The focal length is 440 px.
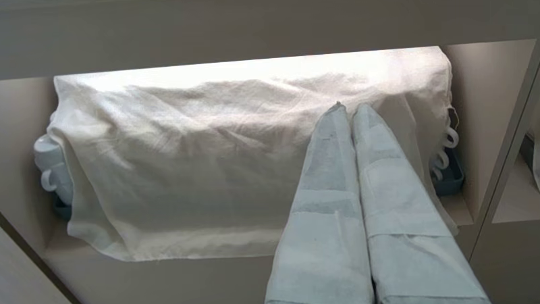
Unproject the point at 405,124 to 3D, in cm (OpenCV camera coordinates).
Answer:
(23.3, -4.7, 73.6)

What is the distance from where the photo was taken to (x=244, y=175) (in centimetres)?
80.9

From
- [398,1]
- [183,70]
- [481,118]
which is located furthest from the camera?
[183,70]

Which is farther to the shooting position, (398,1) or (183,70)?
(183,70)

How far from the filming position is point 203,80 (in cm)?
83.0

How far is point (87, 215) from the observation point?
85.1cm

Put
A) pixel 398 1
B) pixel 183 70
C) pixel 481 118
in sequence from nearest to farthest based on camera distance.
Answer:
1. pixel 398 1
2. pixel 481 118
3. pixel 183 70

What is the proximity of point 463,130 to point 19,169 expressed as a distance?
0.80m

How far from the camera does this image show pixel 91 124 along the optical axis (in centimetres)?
81.6

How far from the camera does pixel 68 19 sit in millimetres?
498

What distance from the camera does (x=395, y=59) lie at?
2.566ft

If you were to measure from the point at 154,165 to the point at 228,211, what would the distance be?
159 mm

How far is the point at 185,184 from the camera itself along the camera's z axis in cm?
83.0

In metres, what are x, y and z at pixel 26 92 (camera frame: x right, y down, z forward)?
(-0.422, -0.105, 0.802)

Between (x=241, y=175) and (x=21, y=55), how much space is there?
39.4cm

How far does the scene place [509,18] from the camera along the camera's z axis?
489 mm

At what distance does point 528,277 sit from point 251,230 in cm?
63.4

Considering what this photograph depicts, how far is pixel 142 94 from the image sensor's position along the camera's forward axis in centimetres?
83.7

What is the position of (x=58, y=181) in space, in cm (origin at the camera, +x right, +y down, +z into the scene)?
(-37.7, 5.2, 82.4)

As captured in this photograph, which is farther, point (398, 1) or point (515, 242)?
point (515, 242)

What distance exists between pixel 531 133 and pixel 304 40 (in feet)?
2.03

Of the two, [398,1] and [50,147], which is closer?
[398,1]

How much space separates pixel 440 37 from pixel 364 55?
0.914 ft
